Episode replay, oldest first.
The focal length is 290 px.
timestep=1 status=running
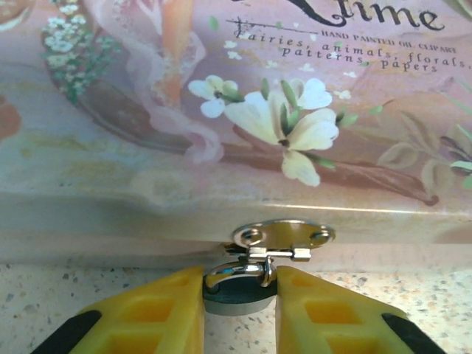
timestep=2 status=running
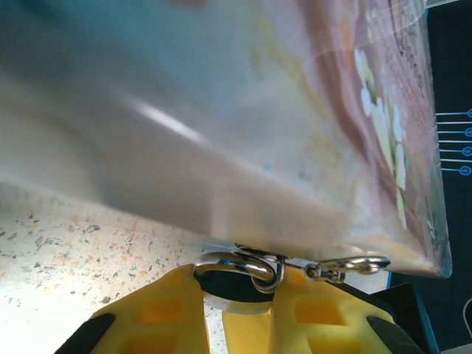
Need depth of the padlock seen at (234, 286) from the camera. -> 7.6 cm
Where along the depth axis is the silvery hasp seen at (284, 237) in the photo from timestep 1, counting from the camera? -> 6.8 cm
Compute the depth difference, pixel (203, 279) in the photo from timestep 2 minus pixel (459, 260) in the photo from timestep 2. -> -44.9 cm
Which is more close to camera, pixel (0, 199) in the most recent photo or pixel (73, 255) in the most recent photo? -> pixel (0, 199) in the most recent photo
